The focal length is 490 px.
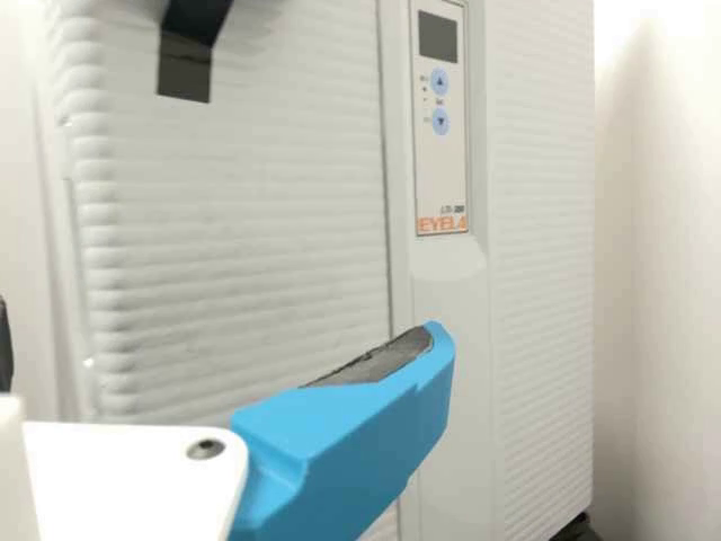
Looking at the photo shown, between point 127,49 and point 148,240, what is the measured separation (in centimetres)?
3.8

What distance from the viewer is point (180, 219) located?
105 millimetres

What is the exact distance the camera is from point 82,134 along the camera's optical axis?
9.6 centimetres

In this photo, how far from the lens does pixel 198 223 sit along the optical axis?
0.107m

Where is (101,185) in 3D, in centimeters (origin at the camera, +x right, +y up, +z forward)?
(-5.1, 1.7, 9.7)

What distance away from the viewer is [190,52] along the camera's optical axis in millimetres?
104

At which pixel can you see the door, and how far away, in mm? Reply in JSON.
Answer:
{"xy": [249, 225], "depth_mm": 114}

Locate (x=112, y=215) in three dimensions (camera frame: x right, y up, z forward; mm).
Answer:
(-50, 11, 98)

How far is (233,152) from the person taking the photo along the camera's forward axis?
0.110 metres

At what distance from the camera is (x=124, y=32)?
97 millimetres

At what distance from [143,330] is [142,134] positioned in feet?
0.132

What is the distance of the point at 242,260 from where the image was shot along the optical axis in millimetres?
113

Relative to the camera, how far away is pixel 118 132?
0.098 meters

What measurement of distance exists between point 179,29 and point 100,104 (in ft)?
0.073

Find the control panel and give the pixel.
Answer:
(442, 125)
